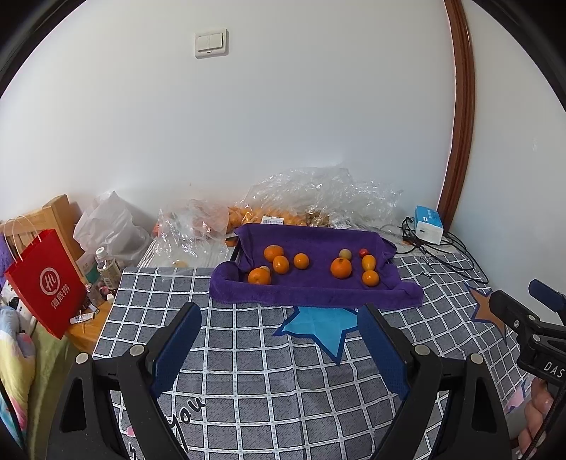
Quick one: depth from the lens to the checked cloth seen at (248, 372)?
26.0 centimetres or so.

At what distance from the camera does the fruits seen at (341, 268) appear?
Roughly 40.0 centimetres.

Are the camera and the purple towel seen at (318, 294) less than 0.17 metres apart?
no

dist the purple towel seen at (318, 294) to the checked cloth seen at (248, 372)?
Looks like 16.7 centimetres.

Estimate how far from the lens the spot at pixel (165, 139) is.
The spot at pixel (165, 139) sits about 51.0 centimetres away.

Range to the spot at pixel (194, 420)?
19.1 centimetres from the camera.

